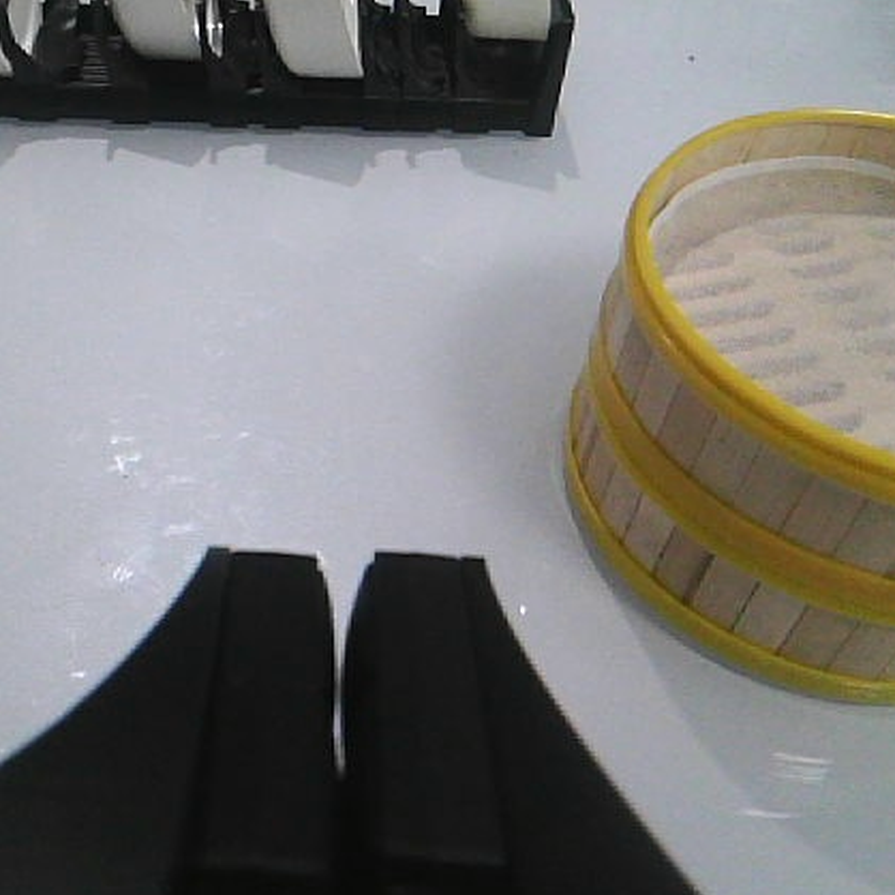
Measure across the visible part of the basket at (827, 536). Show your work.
True span ≈ 24.0 cm
Edges: (796, 112), (796, 688)
Span in the image = 688 - 112 = 576 px
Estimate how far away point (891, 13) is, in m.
0.785
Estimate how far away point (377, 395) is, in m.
0.512
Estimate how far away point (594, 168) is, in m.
0.645
